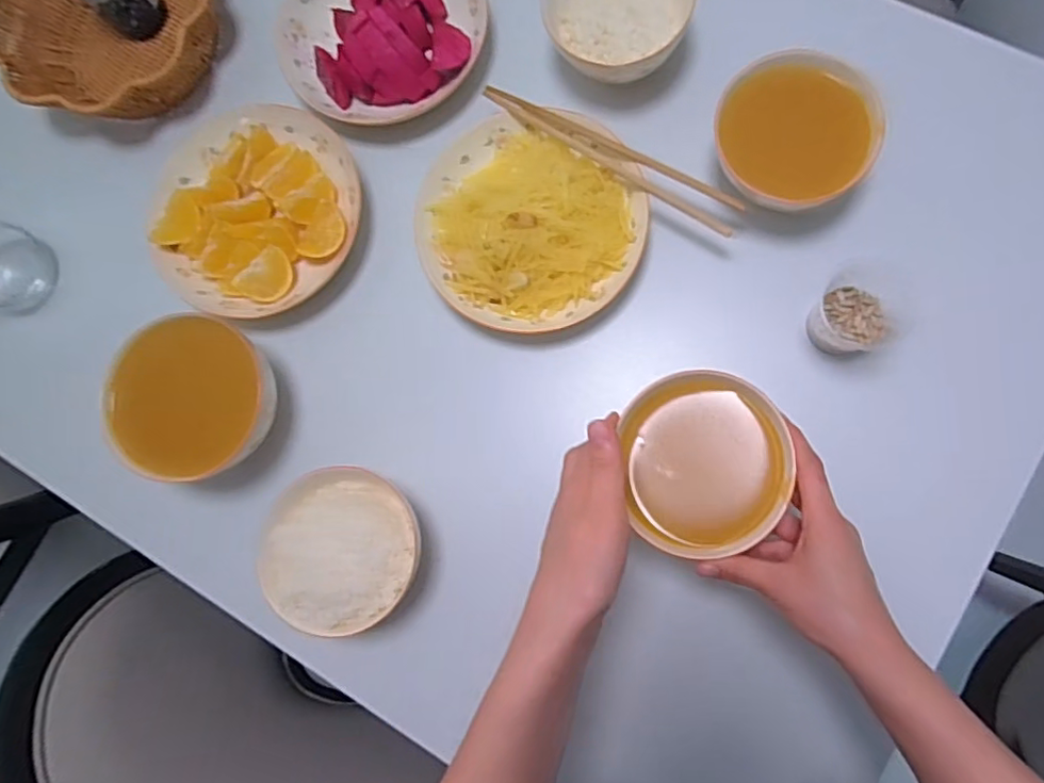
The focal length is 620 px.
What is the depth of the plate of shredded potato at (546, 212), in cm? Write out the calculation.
Opposite edges: (425, 184), (624, 291)
Real size ~ 20.2 cm
Apparent size = sqrt((624 - 425)**2 + (291 - 184)**2) = 226 px
Distance from the camera = focal length * real size / apparent size = 620 * 20.2 / 226 = 55.4 cm
